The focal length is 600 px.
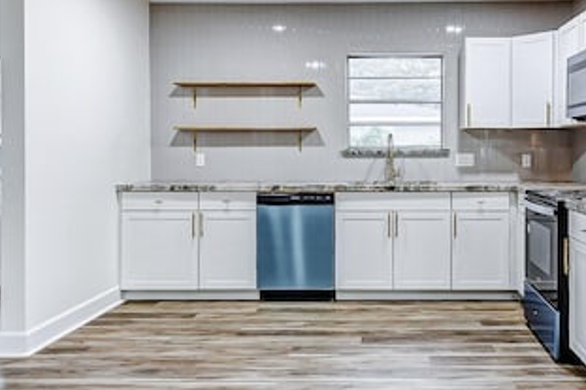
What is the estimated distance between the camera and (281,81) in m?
5.26

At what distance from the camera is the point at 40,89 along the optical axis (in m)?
3.86

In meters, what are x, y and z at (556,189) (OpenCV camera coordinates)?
(1.77, -0.03, 3.83)

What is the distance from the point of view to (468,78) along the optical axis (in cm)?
461

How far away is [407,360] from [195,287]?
2.12 m

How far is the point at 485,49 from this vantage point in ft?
14.9

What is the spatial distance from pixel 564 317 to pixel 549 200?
2.16ft

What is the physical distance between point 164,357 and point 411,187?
6.85 feet

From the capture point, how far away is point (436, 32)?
4.99 meters

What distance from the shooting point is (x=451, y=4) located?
4947 millimetres

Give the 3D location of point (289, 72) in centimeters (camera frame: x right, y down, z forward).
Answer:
(-1, -107, 527)

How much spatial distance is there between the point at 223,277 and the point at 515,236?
229cm

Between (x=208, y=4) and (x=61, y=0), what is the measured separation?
154 cm

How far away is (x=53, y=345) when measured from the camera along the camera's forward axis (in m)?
3.98

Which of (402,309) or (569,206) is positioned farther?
(402,309)

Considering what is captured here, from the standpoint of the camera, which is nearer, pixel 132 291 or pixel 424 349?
pixel 424 349

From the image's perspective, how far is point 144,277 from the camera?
4.99 metres

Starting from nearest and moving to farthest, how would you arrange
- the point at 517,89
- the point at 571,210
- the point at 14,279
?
the point at 571,210
the point at 14,279
the point at 517,89

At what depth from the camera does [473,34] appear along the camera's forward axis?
493cm

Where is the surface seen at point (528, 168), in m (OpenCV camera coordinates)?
(2.02, -0.22, 4.92)

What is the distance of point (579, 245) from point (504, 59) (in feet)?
6.75

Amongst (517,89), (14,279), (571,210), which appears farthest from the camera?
(517,89)

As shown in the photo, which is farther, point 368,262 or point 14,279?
point 368,262
